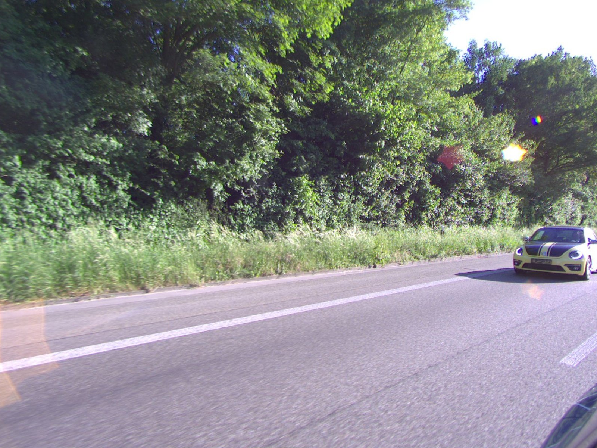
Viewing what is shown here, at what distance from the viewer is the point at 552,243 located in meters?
10.9

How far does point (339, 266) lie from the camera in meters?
11.6

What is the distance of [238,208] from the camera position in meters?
14.9

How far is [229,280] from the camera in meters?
8.87

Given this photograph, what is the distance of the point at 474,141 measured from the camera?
1037 inches

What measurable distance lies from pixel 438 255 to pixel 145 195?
11.6 m

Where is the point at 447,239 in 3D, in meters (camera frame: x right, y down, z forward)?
(6.79, 0.70, 17.14)

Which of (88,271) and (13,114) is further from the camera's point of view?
(13,114)

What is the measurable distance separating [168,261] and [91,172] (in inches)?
181

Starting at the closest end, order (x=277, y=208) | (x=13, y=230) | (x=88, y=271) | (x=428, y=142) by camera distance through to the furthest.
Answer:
(x=88, y=271), (x=13, y=230), (x=277, y=208), (x=428, y=142)

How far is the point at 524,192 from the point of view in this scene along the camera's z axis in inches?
1248

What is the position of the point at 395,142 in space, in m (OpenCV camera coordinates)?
(4.54, -3.68, 17.50)

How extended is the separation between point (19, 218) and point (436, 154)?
21.7 metres

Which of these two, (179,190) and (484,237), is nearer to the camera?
(179,190)

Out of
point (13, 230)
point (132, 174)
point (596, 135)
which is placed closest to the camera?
point (13, 230)

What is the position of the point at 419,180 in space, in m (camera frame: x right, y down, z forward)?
(6.87, -2.38, 21.13)

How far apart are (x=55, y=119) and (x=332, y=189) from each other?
1102 cm

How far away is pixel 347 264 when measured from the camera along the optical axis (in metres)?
11.9

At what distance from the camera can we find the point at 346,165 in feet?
54.3

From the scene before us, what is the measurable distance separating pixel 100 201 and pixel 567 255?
13102mm

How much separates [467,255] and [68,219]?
15.8m

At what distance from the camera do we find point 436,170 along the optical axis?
22422 mm

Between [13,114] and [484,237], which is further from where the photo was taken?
[484,237]
